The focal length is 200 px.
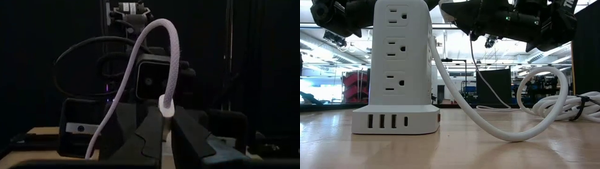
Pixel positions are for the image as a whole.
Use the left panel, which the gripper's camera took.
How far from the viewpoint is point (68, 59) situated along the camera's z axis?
3.767 ft

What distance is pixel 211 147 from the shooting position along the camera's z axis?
6.4 cm

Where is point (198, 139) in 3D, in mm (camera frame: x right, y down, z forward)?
(17, 19, 70)

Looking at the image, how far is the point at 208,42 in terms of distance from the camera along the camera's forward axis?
1284 millimetres

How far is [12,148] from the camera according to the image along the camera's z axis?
0.58 meters

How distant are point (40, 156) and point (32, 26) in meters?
0.87

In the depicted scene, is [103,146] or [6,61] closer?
[103,146]

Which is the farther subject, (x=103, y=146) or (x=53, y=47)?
(x=53, y=47)

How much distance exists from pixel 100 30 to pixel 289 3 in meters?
0.91

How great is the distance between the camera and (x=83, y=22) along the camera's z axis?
115.5 centimetres

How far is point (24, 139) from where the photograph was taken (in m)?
0.62

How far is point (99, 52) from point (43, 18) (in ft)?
1.24

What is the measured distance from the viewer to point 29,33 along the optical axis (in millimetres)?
1125

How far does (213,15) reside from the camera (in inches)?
49.88

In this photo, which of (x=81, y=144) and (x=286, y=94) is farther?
(x=286, y=94)

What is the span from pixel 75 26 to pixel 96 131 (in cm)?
110.8

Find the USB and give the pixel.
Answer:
[173, 61]

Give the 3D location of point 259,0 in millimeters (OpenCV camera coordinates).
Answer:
(312, -237, 564)
